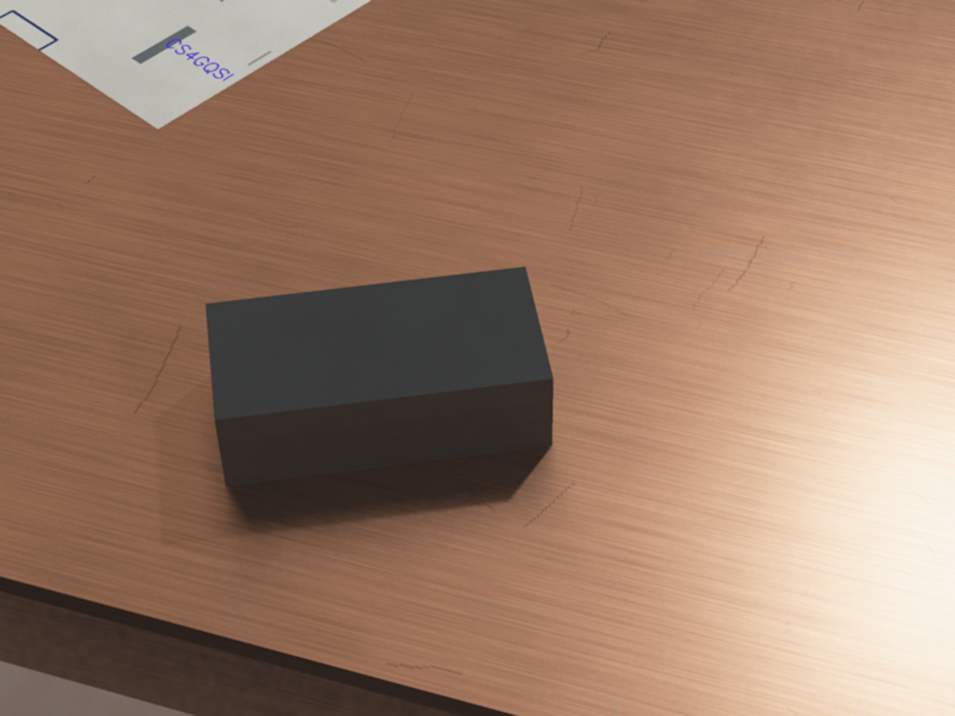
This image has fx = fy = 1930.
Query: Is the spot at pixel 174,253 at less than 60 centimeters from the camera?
Result: yes
Query: Is it the case that the block at 378,376 lies farther from the camera than the spot at pixel 673,101?
Result: no
Query: How far back from the lens is the spot at pixel 524,318?
Result: around 39.8 centimeters
Query: From this vantage point, how far off is the spot at pixel 60,540?
Result: around 38.5 centimeters
Query: Depth-wise, which is further back, the spot at pixel 650,179 or the spot at pixel 272,371?
Result: the spot at pixel 650,179
